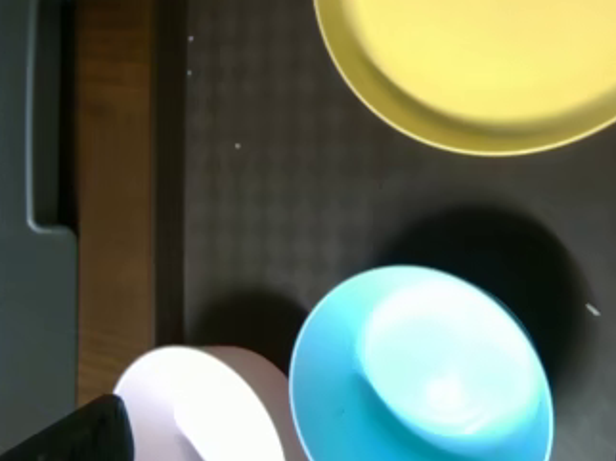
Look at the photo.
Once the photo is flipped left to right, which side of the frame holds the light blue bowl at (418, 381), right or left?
left
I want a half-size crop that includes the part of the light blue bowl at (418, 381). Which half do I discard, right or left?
left
